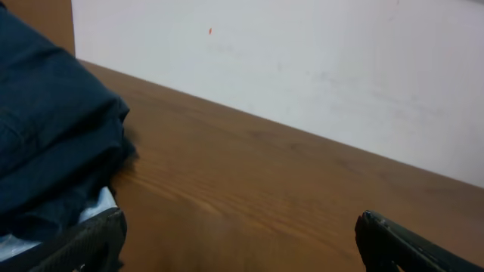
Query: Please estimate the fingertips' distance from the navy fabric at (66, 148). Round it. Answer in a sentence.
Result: The straight-line distance between the gripper tips and the navy fabric at (66, 148) is 23 cm.
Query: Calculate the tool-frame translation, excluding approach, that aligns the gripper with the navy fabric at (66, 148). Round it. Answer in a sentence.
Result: To line the gripper up with the navy fabric at (66, 148) in its own frame, it should move 18 cm to the left and 4 cm down.
